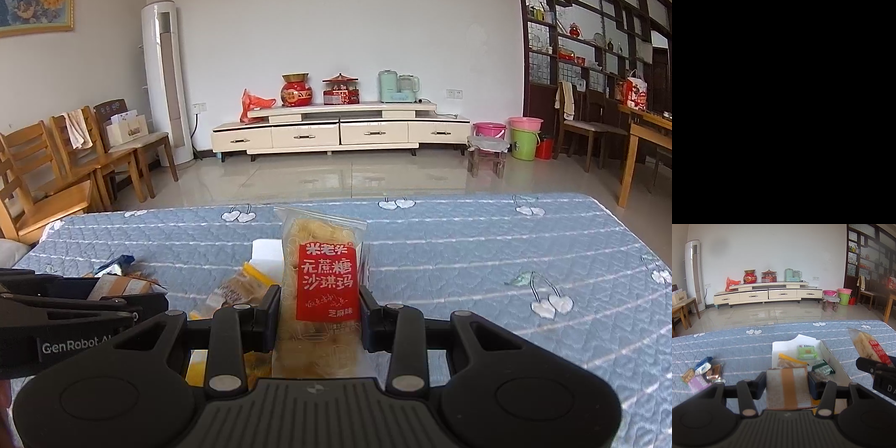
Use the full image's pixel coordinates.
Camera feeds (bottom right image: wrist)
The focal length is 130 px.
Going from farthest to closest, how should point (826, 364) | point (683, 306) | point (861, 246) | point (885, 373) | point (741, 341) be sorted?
1. point (861, 246)
2. point (683, 306)
3. point (741, 341)
4. point (826, 364)
5. point (885, 373)

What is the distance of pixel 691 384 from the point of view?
0.24 metres

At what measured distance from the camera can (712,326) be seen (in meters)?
1.74

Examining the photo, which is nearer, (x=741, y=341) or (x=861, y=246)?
(x=741, y=341)

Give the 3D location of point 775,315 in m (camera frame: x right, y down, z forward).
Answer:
(-0.127, -0.320, 2.028)

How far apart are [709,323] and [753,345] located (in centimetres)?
180.1

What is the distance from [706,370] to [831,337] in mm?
443

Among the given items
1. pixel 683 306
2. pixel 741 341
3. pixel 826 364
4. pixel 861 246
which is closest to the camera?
pixel 826 364

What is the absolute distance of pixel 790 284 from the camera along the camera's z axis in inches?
93.84

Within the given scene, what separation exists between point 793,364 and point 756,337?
223 millimetres

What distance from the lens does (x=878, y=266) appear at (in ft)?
7.73

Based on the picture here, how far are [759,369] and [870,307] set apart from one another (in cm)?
284.2

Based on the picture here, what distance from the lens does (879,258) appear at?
7.346 ft

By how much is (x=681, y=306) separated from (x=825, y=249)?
112.55 inches

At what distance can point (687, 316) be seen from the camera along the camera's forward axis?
5.304ft

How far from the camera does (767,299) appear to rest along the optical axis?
7.970 feet

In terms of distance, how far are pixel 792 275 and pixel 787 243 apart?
2.356 ft

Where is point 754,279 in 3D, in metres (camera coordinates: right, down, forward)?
(-0.589, -1.120, 2.310)

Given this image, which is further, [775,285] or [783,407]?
[775,285]

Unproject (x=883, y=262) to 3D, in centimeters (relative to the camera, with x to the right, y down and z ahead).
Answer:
(267.3, -210.0, 228.8)

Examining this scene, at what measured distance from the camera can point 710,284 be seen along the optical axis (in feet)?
7.38

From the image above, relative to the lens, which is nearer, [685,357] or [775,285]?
[685,357]

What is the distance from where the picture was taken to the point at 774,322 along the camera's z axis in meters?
1.81
